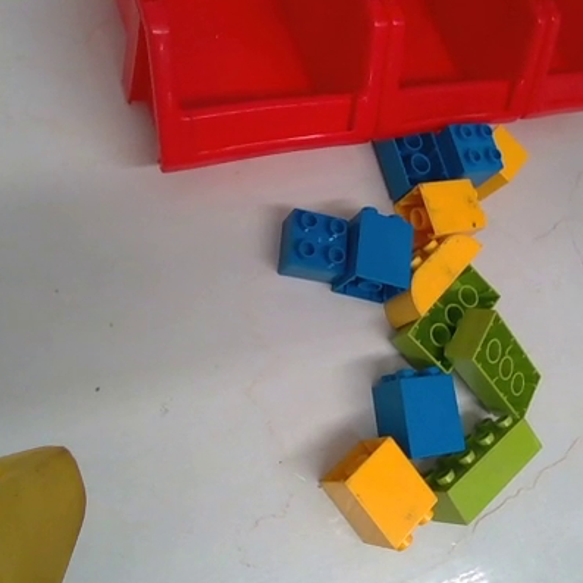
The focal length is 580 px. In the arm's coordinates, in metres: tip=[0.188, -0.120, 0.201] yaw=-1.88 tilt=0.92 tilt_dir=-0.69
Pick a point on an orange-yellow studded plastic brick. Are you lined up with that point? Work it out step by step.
Orange-yellow studded plastic brick: pixel (376, 488)
Spot straight below the gripper: (177, 487)
Gap right in the picture ≈ 0.083 m
Gap up in the picture ≈ 0.000 m
Picture right, in the arm's axes = (cos(yaw), sin(yaw)) = (cos(-1.88), sin(-1.88)) = (-0.304, -0.953)
Picture up, in the arm's axes = (-sin(yaw), cos(yaw)) = (0.953, -0.304)
Move = gap right · picture right + gap up · picture up = 0.083 · (-0.304, -0.953) + 0.000 · (0.953, -0.304) = (-0.025, -0.079) m
Goal = tip + move = (0.188, -0.120) + (-0.025, -0.079) = (0.163, -0.199) m
Length of the move = √((-0.025)² + (-0.079)²) = 0.083 m
Lined up (within 0.02 m)? 0.083 ≥ 0.02, so no
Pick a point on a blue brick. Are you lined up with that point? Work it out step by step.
Blue brick: pixel (314, 238)
Spot straight below the gripper: (177, 487)
Gap right in the picture ≈ 0.053 m
Gap up in the picture ≈ 0.121 m
Picture right, in the arm's axes = (cos(yaw), sin(yaw)) = (cos(-1.88), sin(-1.88)) = (-0.304, -0.953)
Picture up, in the arm's axes = (-sin(yaw), cos(yaw)) = (0.953, -0.304)
Move = gap right · picture right + gap up · picture up = 0.053 · (-0.304, -0.953) + 0.121 · (0.953, -0.304) = (0.099, -0.087) m
Goal = tip + move = (0.188, -0.120) + (0.099, -0.087) = (0.287, -0.207) m
Length of the move = √(0.099² + (-0.087)²) = 0.132 m
Lined up (within 0.02 m)? 0.132 ≥ 0.02, so no
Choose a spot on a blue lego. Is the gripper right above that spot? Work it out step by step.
Blue lego: pixel (414, 401)
Spot straight below the gripper: (177, 487)
Gap right in the picture ≈ 0.104 m
Gap up in the picture ≈ 0.039 m
Picture right, in the arm's axes = (cos(yaw), sin(yaw)) = (cos(-1.88), sin(-1.88)) = (-0.304, -0.953)
Picture up, in the arm's axes = (-sin(yaw), cos(yaw)) = (0.953, -0.304)
Move = gap right · picture right + gap up · picture up = 0.104 · (-0.304, -0.953) + 0.039 · (0.953, -0.304) = (0.006, -0.111) m
Goal = tip + move = (0.188, -0.120) + (0.006, -0.111) = (0.194, -0.231) m
Length of the move = √(0.006² + (-0.111)²) = 0.111 m
Lined up (within 0.02 m)? 0.111 ≥ 0.02, so no
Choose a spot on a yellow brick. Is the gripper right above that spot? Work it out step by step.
Yellow brick: pixel (441, 260)
Spot straight below the gripper: (177, 487)
Gap right in the picture ≈ 0.124 m
Gap up in the picture ≈ 0.116 m
Picture right, in the arm's axes = (cos(yaw), sin(yaw)) = (cos(-1.88), sin(-1.88)) = (-0.304, -0.953)
Picture up, in the arm's axes = (-sin(yaw), cos(yaw)) = (0.953, -0.304)
Move = gap right · picture right + gap up · picture up = 0.124 · (-0.304, -0.953) + 0.116 · (0.953, -0.304) = (0.073, -0.153) m
Goal = tip + move = (0.188, -0.120) + (0.073, -0.153) = (0.261, -0.273) m
Length of the move = √(0.073² + (-0.153)²) = 0.170 m
Lined up (within 0.02 m)? 0.170 ≥ 0.02, so no
